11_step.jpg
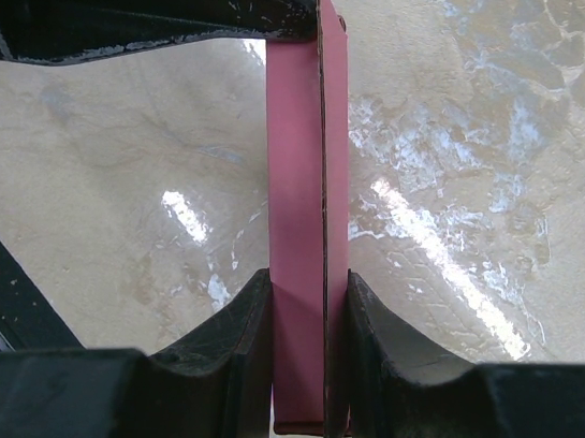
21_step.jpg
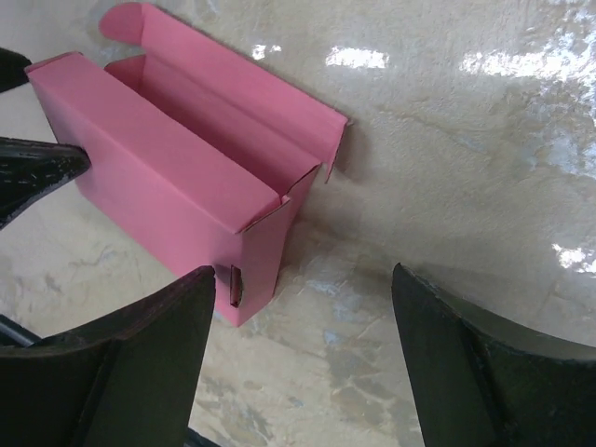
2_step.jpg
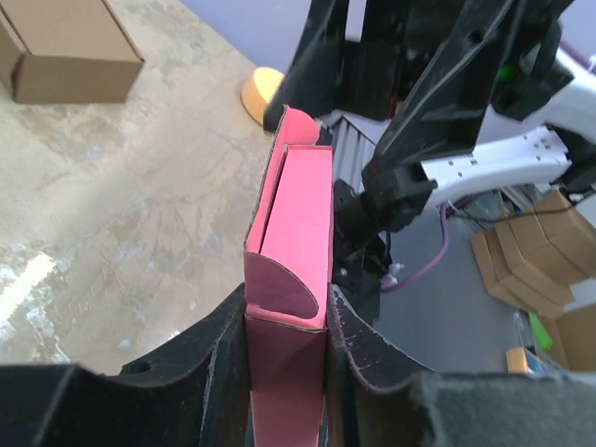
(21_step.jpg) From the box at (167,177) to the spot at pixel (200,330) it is 5.7 centimeters.
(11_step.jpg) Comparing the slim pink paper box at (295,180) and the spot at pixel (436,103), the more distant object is the spot at pixel (436,103).
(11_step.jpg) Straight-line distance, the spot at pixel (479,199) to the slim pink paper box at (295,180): 11.6 centimeters.
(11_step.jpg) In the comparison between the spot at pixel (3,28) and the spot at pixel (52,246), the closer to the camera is the spot at pixel (3,28).
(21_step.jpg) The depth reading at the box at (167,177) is 13.6 centimeters.
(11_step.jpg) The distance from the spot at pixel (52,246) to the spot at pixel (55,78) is 8.8 centimeters.
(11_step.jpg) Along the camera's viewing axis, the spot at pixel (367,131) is 20.9 centimeters out.
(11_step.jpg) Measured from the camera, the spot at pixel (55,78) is 22.8 centimeters away.
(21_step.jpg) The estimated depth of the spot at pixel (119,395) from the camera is 7.3 centimeters.
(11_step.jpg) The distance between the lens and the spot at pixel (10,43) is 9.6 centimeters.
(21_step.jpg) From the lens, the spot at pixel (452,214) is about 14.3 centimeters away.
